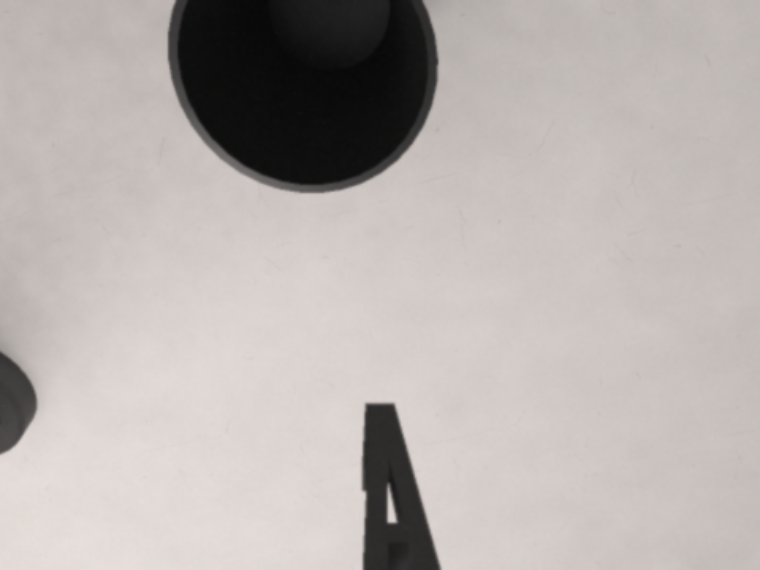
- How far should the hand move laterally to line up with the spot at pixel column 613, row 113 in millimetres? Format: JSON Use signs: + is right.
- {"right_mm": 143}
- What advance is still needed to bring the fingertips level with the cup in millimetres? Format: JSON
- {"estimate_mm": 200}
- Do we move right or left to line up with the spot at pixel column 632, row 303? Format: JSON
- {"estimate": "right"}
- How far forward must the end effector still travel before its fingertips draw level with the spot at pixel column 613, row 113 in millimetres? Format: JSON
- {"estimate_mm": 226}
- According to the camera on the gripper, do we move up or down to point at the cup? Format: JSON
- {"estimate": "up"}
